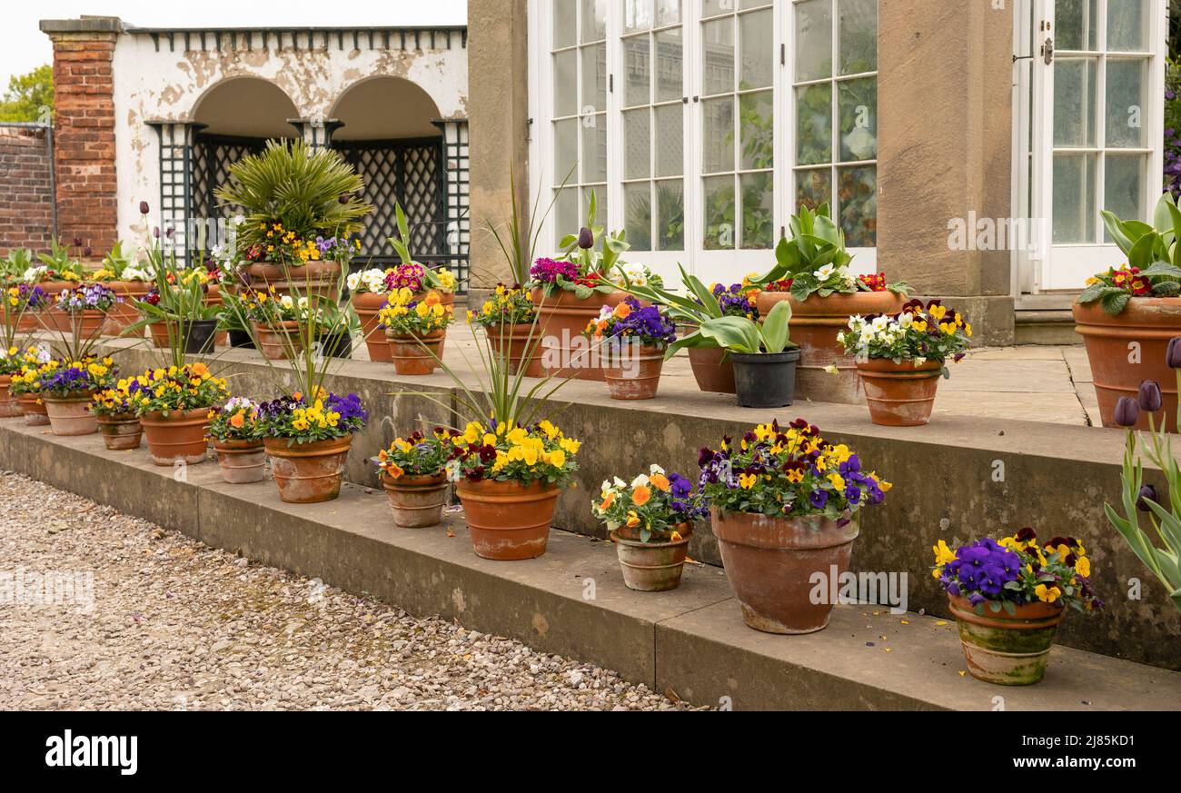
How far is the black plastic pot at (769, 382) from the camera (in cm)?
320.1
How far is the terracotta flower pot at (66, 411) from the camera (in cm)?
551.6
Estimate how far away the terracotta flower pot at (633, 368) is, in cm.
348.2
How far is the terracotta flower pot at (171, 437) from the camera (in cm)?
464.5
